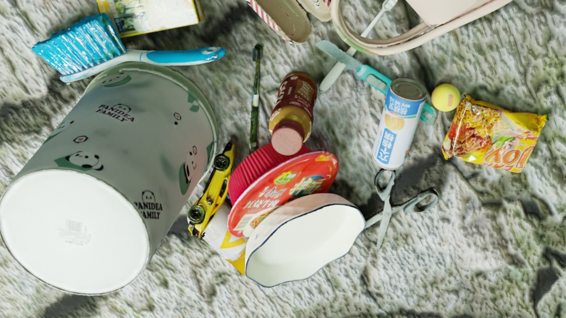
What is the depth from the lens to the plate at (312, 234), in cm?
84.8
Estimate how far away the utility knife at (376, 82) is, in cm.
78.4
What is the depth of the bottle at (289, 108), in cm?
73.6
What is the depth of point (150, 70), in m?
0.844
